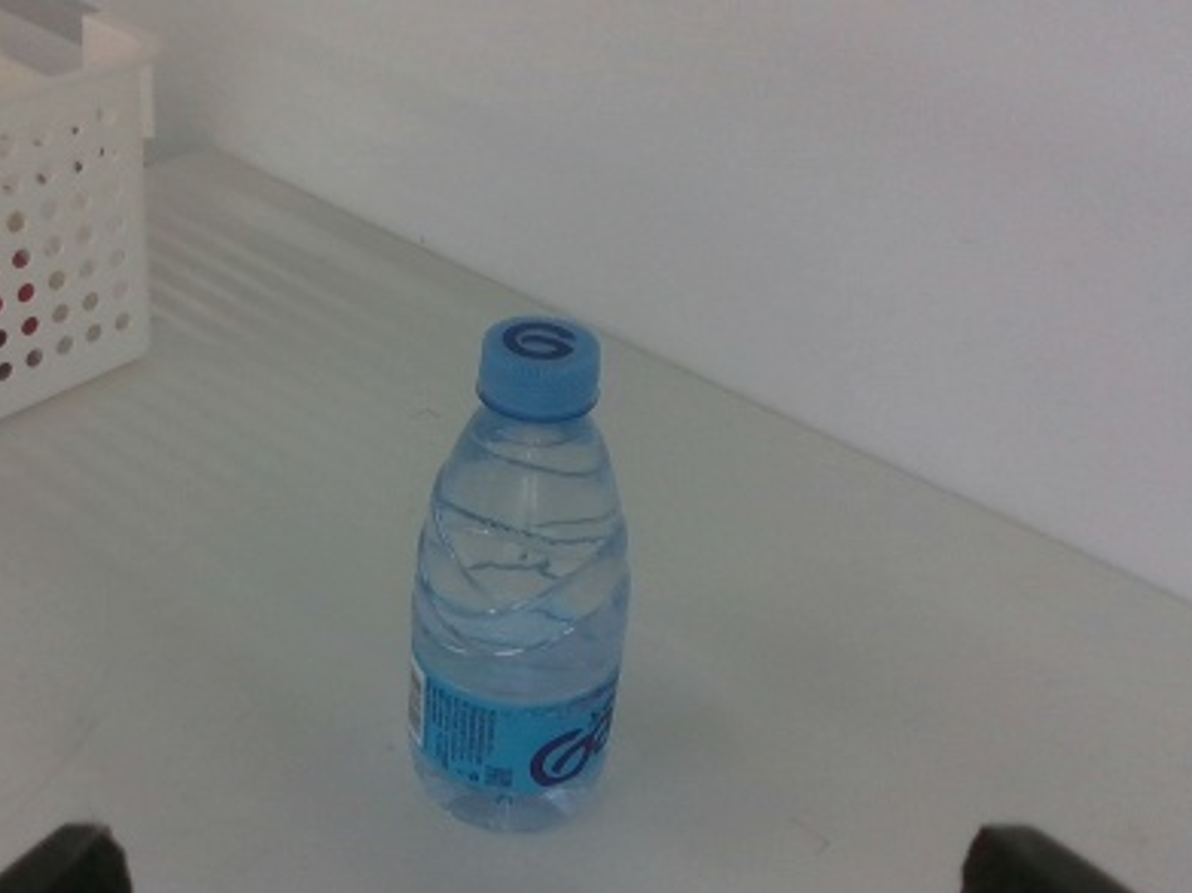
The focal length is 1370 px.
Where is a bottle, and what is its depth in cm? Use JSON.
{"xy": [522, 544], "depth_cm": 36.9}
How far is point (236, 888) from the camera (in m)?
0.41
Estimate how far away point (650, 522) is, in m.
0.57
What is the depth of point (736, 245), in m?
0.61
